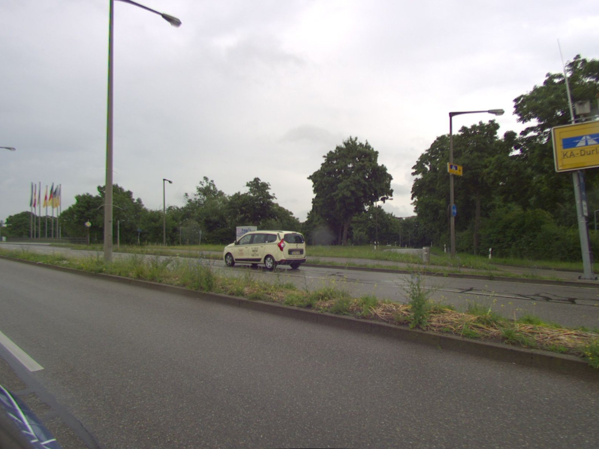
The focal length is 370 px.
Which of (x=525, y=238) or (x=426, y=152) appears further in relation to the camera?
(x=426, y=152)

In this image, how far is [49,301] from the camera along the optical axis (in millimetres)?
8740

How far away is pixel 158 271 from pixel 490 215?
36.2 metres

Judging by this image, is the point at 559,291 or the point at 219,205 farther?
the point at 219,205

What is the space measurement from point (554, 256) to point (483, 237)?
710 centimetres

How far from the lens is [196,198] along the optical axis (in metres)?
72.1

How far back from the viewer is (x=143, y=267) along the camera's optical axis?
36.0ft

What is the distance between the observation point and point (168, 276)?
10494 mm

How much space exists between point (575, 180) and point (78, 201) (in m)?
66.1

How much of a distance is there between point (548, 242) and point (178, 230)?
168 ft

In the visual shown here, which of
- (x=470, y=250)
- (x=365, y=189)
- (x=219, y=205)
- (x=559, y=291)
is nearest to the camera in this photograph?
(x=559, y=291)

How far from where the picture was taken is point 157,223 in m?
58.2

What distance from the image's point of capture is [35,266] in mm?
17916

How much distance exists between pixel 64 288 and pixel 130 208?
52390 millimetres

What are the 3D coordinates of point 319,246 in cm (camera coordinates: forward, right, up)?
(1491, 83, -83)

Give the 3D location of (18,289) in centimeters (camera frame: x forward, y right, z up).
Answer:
(1090, -792, -179)

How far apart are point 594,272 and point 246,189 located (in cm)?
4352

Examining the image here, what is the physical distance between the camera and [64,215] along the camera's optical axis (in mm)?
64687

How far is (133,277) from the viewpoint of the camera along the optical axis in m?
11.3

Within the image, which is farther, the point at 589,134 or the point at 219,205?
the point at 219,205

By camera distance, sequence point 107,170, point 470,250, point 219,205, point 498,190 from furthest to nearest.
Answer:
point 219,205 > point 470,250 > point 498,190 > point 107,170

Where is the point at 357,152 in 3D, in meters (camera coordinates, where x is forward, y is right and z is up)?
(46.18, 7.21, 8.68)

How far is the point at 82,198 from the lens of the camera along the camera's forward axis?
213 feet
